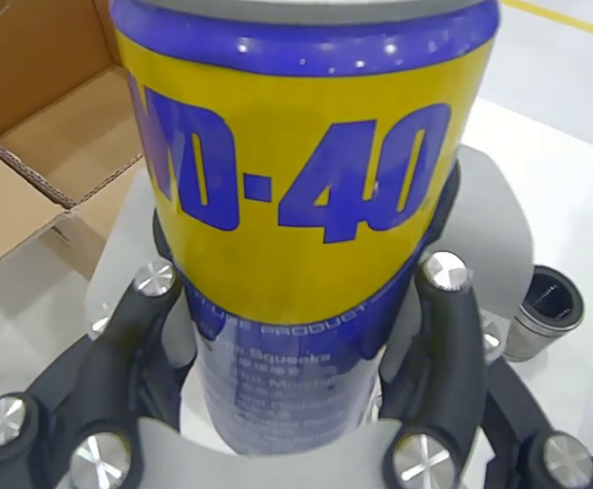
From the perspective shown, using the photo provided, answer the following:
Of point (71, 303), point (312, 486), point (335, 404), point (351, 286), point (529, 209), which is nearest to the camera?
point (312, 486)

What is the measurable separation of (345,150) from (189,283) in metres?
0.05

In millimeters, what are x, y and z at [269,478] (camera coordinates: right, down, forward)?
(-4, 31, 62)

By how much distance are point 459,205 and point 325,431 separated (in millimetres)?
70

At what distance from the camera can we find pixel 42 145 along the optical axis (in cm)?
45.7

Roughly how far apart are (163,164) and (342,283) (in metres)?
0.04

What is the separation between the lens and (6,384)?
34.1 centimetres

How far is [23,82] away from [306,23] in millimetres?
532

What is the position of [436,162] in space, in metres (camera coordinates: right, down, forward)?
(0.023, -0.014, 0.071)

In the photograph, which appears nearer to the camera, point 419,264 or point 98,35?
point 419,264

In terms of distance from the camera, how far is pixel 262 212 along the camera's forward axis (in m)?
0.07

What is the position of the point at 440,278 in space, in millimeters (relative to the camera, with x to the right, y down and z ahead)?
(28, 7, 88)

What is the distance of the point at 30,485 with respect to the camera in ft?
0.22

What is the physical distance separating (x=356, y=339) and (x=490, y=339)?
27 mm

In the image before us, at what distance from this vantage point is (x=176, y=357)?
0.323 ft

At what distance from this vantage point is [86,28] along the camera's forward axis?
1.546 ft

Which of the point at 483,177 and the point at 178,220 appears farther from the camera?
the point at 483,177

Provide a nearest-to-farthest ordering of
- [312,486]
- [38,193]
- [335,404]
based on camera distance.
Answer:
[312,486] < [335,404] < [38,193]

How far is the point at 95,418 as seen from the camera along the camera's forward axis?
0.07 m

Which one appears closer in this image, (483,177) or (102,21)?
(483,177)

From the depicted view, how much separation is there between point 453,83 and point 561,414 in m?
0.37

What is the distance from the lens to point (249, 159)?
0.201ft

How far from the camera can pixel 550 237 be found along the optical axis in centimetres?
42.2
